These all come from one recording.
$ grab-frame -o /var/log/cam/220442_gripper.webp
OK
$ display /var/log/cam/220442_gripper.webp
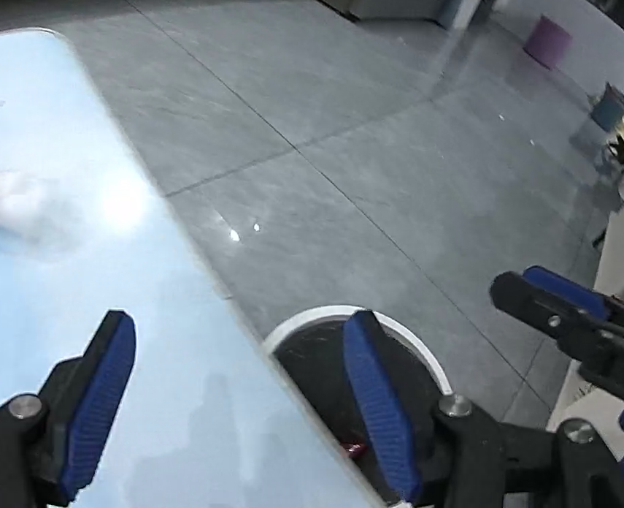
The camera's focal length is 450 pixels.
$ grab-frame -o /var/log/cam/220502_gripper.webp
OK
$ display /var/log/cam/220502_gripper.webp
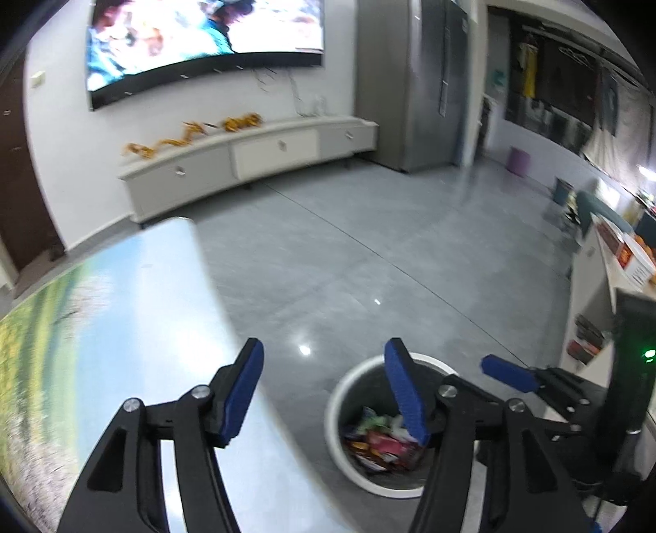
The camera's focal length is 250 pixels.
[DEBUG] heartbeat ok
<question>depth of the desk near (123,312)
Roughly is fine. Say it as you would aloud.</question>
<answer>Two hundred twelve millimetres</answer>
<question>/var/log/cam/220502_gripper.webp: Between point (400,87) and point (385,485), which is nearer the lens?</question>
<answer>Point (385,485)</answer>
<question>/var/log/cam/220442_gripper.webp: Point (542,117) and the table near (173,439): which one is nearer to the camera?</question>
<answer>The table near (173,439)</answer>
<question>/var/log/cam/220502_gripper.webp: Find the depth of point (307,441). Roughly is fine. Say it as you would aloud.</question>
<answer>Five hundred millimetres</answer>
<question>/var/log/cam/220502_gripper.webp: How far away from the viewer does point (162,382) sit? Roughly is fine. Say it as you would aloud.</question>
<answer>One hundred sixty-three millimetres</answer>
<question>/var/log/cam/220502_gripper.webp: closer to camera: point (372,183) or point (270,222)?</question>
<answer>Point (270,222)</answer>
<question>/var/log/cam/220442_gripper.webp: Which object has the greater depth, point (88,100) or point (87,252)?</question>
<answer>Point (88,100)</answer>
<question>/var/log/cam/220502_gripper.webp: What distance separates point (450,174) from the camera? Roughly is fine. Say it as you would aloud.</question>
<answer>One thousand nine hundred forty-one millimetres</answer>
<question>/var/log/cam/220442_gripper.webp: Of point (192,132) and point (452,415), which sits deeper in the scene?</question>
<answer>Point (192,132)</answer>
